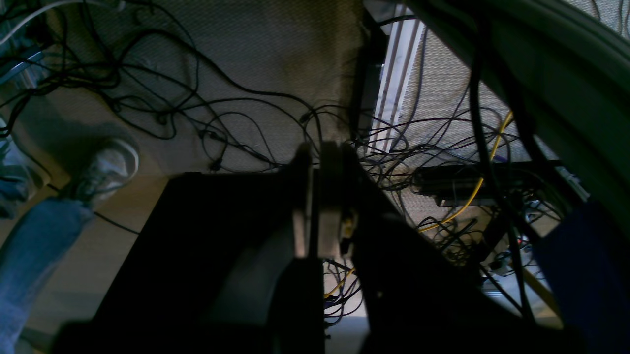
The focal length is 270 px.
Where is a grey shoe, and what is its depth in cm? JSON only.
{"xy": [108, 173], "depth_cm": 76.7}
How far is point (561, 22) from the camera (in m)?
0.18
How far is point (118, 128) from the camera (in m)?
0.76
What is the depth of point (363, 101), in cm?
66.5
